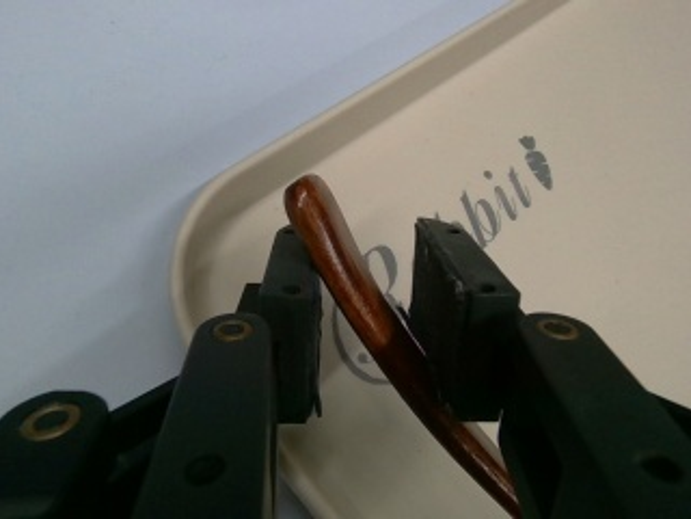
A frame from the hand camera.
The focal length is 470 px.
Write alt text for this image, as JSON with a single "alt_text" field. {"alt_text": "Close view of black gripper jaws on either side of a shiny brown rod-like object, over a cream tray printed with grey script and a small carrot."}
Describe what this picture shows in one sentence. A black two-jawed gripper is positioned around a glossy brown stick-like object above a cream tray with grey lettering, which rests on a pale surface.
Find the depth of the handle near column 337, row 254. 3.4 in.
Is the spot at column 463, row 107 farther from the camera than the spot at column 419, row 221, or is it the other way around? The spot at column 463, row 107.
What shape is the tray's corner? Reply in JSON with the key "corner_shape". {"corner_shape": "rounded"}
